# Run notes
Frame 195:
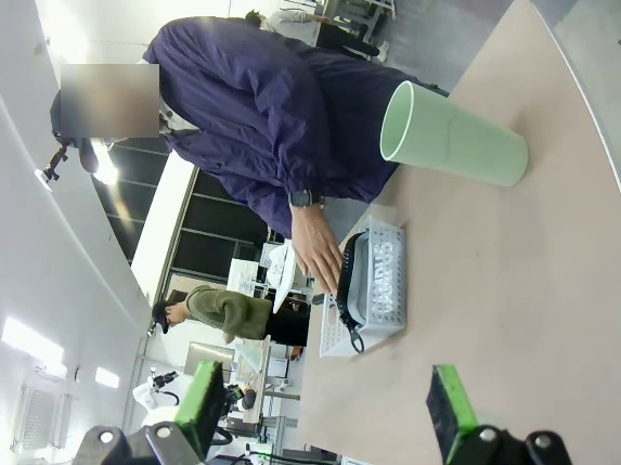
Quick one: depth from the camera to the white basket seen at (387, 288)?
63 centimetres
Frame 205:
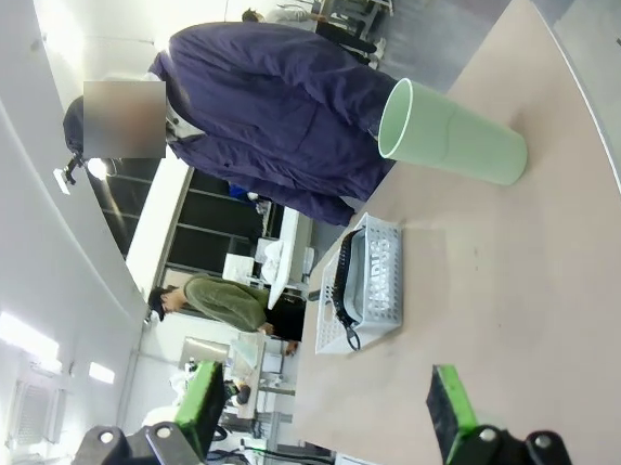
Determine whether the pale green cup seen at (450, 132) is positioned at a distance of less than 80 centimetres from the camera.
yep
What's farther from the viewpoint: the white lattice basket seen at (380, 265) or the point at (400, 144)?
the white lattice basket seen at (380, 265)
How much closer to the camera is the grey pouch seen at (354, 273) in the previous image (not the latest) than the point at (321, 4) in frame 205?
246 centimetres
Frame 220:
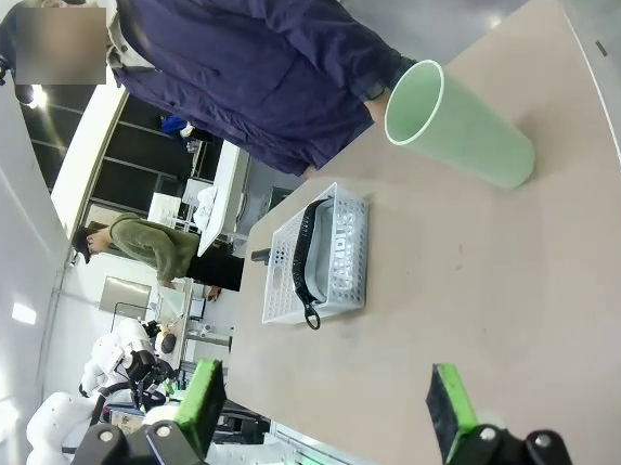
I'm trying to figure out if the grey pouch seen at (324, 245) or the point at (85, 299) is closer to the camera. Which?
the grey pouch seen at (324, 245)
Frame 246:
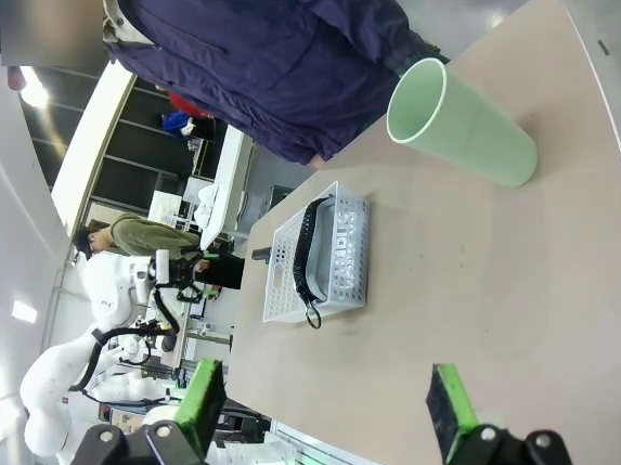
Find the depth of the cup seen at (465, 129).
32 centimetres
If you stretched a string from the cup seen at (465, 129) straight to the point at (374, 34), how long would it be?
32 centimetres
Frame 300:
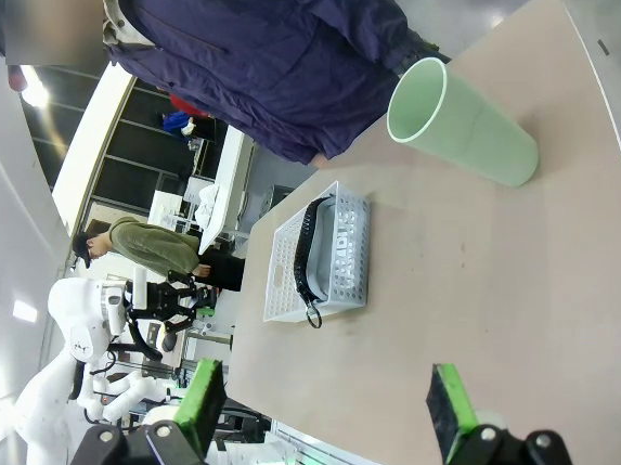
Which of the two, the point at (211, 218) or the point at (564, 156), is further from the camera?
the point at (211, 218)
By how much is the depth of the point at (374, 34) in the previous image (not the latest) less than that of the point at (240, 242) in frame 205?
494 centimetres
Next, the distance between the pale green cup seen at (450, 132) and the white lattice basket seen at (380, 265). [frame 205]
32 centimetres
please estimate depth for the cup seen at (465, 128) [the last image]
32 centimetres
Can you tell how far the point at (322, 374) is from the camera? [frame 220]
66 centimetres
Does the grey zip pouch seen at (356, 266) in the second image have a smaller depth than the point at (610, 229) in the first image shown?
nope
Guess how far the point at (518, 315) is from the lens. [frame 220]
35 centimetres
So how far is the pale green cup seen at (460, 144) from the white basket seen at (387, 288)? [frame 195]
32 centimetres
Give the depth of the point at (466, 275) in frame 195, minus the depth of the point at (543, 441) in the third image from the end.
40 centimetres
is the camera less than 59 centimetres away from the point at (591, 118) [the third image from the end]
yep
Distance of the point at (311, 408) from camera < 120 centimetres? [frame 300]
yep
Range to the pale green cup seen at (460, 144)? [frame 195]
37 centimetres
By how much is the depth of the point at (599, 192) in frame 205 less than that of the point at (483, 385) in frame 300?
8 centimetres
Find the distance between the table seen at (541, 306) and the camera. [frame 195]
34 centimetres
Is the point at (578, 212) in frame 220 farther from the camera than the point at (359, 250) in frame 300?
nope
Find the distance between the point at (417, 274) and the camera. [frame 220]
51 centimetres
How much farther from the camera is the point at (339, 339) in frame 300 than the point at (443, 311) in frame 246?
19 centimetres
